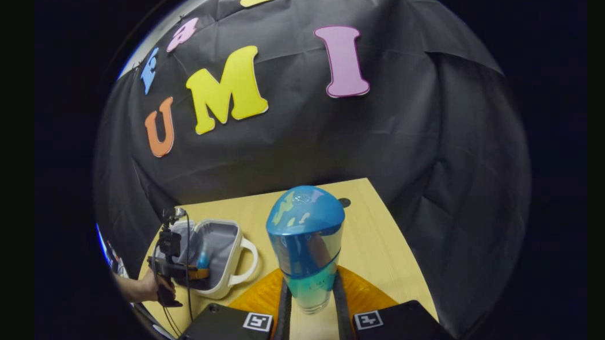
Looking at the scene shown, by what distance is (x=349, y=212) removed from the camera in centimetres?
60.0

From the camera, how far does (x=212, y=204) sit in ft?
2.638

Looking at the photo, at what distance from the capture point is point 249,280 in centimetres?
39.6

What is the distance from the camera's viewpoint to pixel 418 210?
3.161 ft

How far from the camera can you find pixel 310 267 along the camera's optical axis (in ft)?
0.265

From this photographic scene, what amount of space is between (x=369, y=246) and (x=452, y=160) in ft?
2.218

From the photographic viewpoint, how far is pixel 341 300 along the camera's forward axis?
0.080 metres

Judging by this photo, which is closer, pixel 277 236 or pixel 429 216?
pixel 277 236

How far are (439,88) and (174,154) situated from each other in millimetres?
1300

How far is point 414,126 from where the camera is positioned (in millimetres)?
648

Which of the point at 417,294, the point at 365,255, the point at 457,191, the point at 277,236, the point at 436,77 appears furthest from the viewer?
the point at 457,191

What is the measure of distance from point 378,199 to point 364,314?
0.634 meters

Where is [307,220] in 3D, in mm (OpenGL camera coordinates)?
(2, -25, -76)

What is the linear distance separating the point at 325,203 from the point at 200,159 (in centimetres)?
79.1

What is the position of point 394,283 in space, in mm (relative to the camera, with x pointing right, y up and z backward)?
(225, -314, -319)

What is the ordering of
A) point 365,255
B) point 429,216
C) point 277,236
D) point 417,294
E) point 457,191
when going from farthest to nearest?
point 429,216
point 457,191
point 365,255
point 417,294
point 277,236

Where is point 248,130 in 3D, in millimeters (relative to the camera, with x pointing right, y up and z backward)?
(-207, 176, -664)

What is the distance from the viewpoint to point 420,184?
2.739 feet

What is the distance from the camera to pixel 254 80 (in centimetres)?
57.1

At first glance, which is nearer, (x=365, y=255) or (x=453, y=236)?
(x=365, y=255)

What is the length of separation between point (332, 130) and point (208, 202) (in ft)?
2.333

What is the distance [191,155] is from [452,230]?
143.6 cm
